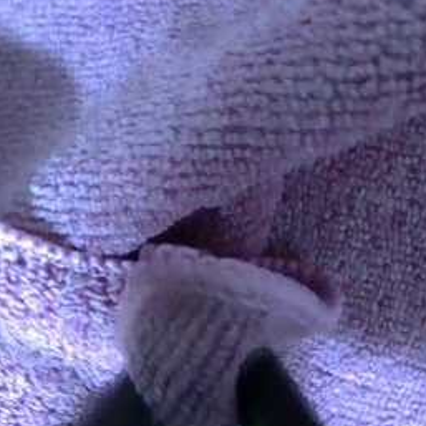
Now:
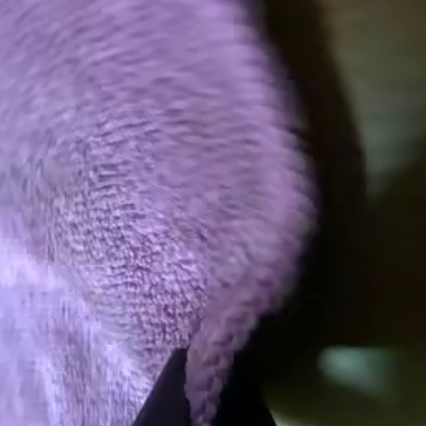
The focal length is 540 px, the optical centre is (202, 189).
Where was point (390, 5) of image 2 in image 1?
out of view
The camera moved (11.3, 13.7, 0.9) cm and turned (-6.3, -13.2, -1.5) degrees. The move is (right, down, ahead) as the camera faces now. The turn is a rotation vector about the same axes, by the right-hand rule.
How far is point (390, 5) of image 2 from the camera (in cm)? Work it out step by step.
Match in image 1: out of view, so can't triangulate
Estimated depth: about 6.4 cm
